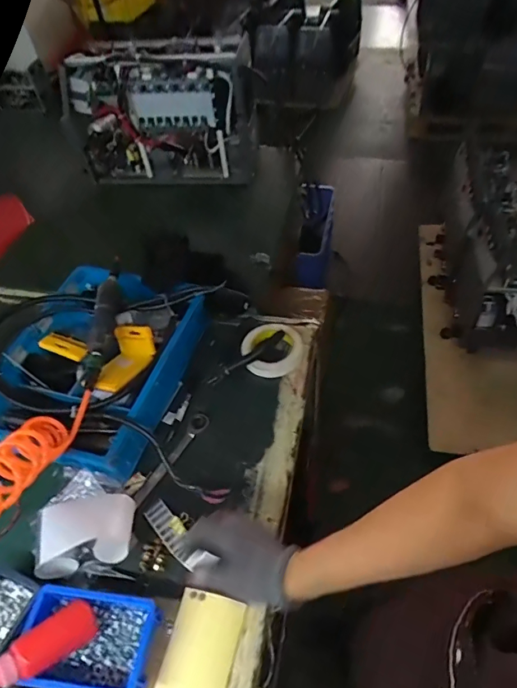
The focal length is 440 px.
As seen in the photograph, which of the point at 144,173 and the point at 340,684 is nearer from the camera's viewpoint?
the point at 340,684

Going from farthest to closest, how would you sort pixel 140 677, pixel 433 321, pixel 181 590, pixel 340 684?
pixel 433 321, pixel 340 684, pixel 181 590, pixel 140 677

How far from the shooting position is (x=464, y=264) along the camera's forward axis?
1.604 metres

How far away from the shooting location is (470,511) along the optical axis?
0.365m

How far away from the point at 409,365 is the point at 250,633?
142.5 cm

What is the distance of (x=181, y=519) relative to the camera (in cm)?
62.2

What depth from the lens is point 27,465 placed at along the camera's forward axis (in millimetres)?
565

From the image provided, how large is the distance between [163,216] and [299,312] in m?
0.532

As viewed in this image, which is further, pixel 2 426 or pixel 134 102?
pixel 134 102

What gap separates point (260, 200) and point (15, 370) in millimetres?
802

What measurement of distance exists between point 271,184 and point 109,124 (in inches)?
18.61

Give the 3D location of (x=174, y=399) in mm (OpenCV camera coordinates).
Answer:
(-144, 97, 765)

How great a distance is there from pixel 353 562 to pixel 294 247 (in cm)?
121.8

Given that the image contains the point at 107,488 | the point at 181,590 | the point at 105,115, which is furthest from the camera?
the point at 105,115

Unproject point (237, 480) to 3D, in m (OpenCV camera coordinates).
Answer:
(-0.032, 0.209, 0.671)

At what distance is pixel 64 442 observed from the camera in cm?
63.5

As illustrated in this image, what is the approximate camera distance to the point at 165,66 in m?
1.073

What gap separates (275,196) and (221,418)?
0.805m

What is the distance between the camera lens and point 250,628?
0.536 metres

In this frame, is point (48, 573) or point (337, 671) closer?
point (48, 573)

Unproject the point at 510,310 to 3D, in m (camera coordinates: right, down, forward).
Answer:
(0.880, -0.118, 1.509)

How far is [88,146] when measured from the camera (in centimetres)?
123.0

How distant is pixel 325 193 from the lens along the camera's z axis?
192.1cm
